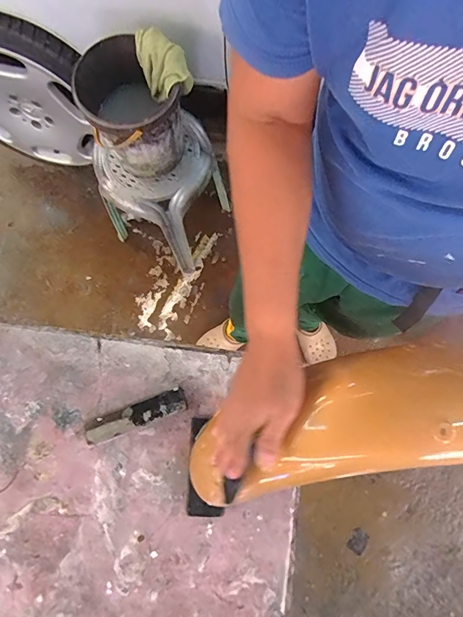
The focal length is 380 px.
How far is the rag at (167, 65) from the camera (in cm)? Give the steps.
Endpoints: (140, 29), (165, 100)
Actual size ≈ 16.7 cm
Size in pixels = √((165 − 140)² + (100 − 29)²) = 75 px
Distance = focal length × actual size ÷ size in pixels = 380 × 16.7 ÷ 75 = 84.6 cm
